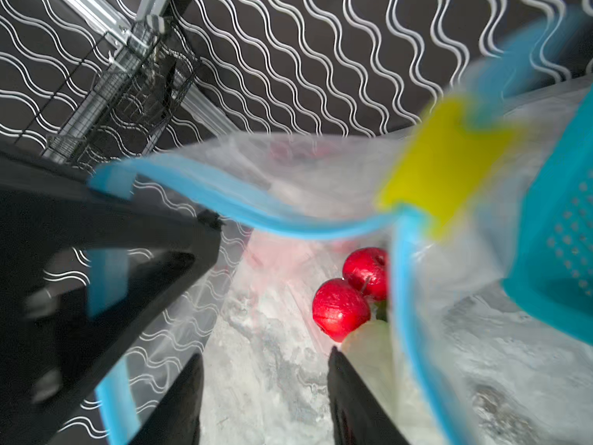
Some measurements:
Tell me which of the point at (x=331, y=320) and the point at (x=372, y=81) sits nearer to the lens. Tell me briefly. The point at (x=331, y=320), by the look of it.
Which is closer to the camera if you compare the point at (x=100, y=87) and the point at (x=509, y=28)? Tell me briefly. Closer: the point at (x=509, y=28)
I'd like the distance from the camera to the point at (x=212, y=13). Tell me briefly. About 414 mm.
